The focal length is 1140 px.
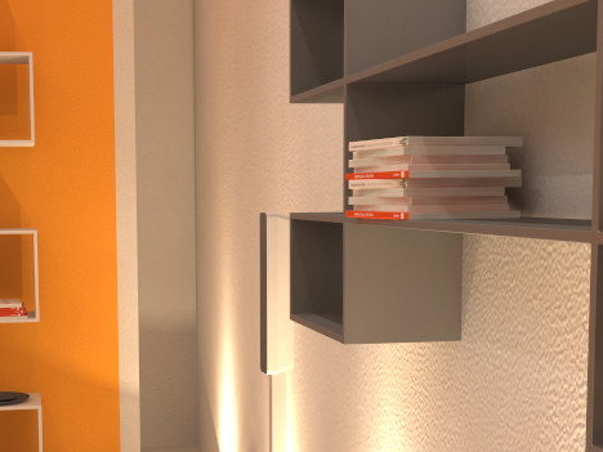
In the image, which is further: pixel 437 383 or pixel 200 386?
pixel 200 386

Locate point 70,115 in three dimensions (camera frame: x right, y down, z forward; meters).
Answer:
(-1.11, -0.53, 5.48)

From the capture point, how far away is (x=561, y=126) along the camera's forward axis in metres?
2.00

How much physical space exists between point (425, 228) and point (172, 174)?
4.31 m

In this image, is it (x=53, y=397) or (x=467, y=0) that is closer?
(x=467, y=0)

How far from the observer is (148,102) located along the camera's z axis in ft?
19.9

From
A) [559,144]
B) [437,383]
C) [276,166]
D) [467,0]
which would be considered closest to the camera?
[559,144]

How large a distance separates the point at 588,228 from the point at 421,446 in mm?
1303

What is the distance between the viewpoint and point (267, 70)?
13.9 ft

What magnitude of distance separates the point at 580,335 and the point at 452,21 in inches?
30.6

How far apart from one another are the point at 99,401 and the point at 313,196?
2395mm

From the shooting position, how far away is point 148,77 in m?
6.06

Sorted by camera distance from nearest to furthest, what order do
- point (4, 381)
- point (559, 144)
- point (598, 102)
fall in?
1. point (598, 102)
2. point (559, 144)
3. point (4, 381)

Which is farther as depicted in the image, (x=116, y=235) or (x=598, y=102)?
(x=116, y=235)

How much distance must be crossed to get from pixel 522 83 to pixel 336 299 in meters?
0.88

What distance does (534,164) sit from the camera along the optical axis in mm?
2095

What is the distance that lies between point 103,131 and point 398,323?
3401 millimetres

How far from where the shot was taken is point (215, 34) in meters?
5.31

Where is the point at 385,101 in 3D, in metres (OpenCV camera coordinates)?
(0.17, -0.25, 2.37)

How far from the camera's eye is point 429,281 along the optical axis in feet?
7.88

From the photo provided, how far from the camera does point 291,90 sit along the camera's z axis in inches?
110

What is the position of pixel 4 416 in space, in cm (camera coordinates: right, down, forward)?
(-145, 93, 543)

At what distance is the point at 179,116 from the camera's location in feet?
20.0
